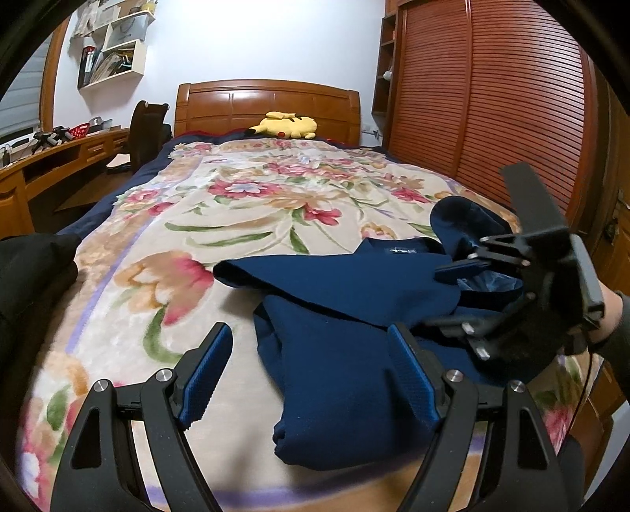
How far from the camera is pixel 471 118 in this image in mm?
883

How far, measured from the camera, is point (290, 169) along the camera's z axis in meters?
0.899

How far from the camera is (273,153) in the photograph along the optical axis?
4.005 feet

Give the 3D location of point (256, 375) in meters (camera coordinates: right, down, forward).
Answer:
(-0.044, 0.095, 0.188)

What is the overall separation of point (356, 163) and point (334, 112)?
34.48 inches

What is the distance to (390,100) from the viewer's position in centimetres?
142.9

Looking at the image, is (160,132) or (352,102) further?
(352,102)

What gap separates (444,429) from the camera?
1.86 inches

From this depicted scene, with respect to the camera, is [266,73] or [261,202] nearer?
[261,202]

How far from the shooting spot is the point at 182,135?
4.369ft

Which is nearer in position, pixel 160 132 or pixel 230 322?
pixel 230 322

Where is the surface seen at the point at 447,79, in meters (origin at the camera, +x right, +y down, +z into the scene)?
(0.812, -1.080, 0.937)

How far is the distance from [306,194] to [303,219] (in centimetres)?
16.8

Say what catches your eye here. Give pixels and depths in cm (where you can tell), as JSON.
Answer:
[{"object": "wooden desk", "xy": [51, 158]}, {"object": "slatted wardrobe", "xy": [492, 99]}, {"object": "yellow plush toy", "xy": [286, 125], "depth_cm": 145.5}, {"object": "wooden headboard", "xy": [268, 102], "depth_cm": 150.9}, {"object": "large navy blue hooded garment", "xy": [347, 292], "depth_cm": 18.5}, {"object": "flowered bedspread", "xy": [244, 205], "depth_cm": 51.1}]

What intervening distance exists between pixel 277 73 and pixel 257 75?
0.151 meters

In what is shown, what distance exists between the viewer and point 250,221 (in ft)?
1.460

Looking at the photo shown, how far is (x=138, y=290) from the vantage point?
0.252 metres

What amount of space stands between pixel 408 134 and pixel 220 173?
130.9cm
